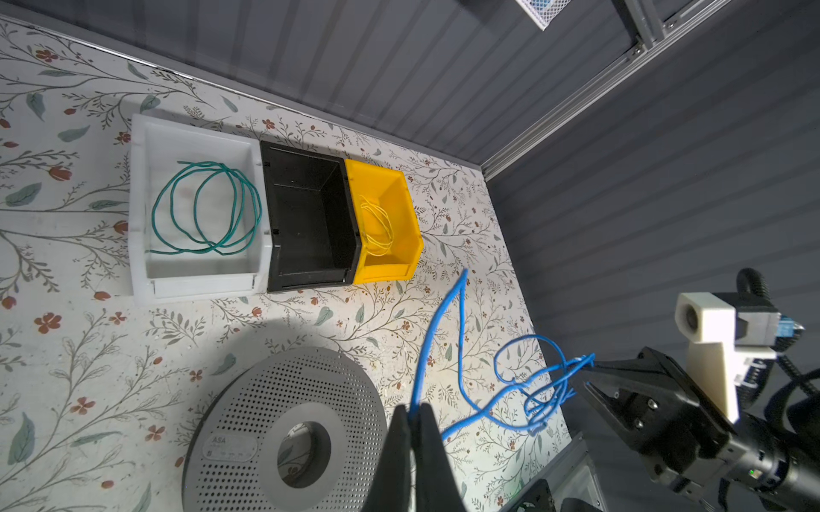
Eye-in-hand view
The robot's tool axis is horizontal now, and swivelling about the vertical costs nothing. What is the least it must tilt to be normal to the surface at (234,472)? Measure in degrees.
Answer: 88 deg.
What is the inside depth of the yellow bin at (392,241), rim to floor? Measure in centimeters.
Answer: 7.3 centimetres.
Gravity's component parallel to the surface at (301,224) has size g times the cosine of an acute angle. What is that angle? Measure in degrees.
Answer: 89 deg.
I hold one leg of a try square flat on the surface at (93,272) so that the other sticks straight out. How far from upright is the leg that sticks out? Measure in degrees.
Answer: 0 deg.
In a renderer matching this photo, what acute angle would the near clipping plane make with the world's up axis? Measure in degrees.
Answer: 46 deg.
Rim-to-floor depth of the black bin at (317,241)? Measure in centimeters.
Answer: 7.6 centimetres.
